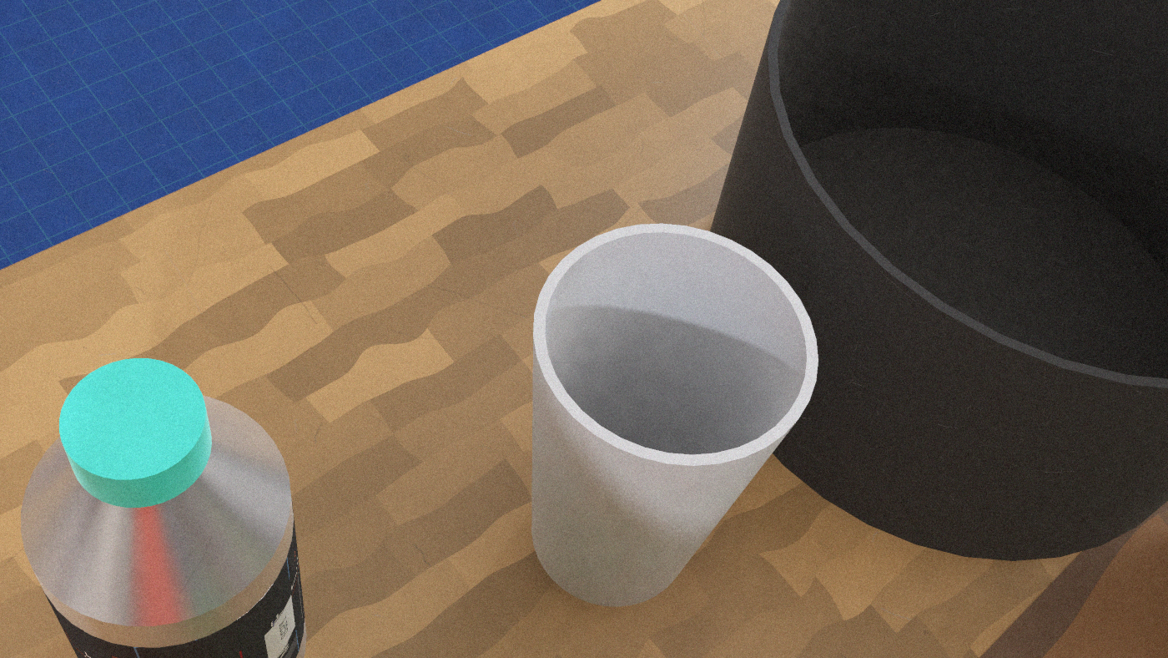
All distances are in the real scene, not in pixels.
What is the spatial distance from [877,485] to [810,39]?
0.16 meters

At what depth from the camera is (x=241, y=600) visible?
1.016 ft

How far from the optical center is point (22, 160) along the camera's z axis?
5.174 feet

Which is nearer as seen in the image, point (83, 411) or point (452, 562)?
point (83, 411)

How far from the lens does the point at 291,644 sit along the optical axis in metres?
0.36

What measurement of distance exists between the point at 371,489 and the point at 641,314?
112mm

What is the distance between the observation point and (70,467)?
0.963ft

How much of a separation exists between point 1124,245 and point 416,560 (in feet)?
1.01

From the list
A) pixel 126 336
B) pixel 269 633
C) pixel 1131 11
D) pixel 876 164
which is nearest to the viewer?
pixel 269 633

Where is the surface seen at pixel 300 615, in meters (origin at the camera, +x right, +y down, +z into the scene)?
(-0.079, 0.080, 0.369)

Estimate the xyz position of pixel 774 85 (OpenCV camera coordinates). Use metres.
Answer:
(0.056, -0.072, 0.390)

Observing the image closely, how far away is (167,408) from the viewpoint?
28.4cm

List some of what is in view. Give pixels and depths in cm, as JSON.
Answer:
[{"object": "cup", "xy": [660, 382], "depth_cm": 40.3}]

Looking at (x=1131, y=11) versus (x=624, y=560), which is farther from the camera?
(x=1131, y=11)

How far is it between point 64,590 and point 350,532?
127 millimetres

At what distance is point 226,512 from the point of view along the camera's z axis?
30.0 cm

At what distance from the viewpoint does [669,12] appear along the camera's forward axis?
0.57 meters

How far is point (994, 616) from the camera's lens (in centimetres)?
43.0
